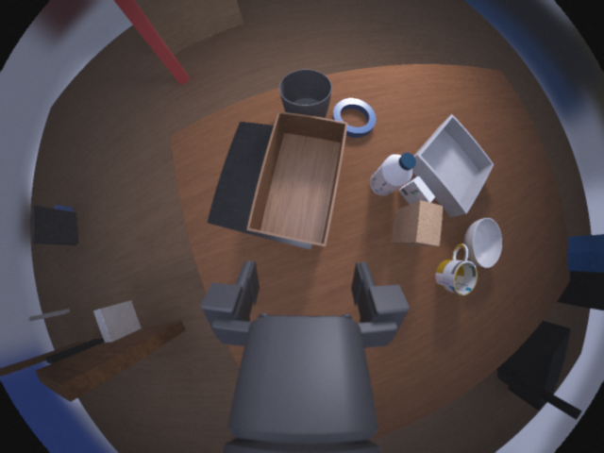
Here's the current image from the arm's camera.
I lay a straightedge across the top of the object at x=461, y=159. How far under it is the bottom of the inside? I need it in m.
0.062
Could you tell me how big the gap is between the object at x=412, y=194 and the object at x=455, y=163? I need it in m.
0.049
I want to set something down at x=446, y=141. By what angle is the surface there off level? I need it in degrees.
1
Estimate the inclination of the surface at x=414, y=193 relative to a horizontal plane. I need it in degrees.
90
